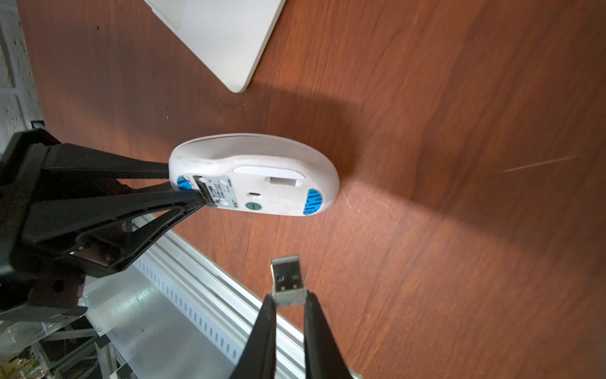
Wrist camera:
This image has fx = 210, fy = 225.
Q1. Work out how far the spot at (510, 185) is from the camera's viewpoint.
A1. 4.4 inches

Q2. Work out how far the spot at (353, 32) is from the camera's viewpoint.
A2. 5.2 inches

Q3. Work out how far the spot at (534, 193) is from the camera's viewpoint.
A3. 4.3 inches

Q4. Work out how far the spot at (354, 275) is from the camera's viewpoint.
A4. 6.8 inches

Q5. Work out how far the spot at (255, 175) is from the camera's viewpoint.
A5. 4.7 inches

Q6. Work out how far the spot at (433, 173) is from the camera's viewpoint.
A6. 5.1 inches

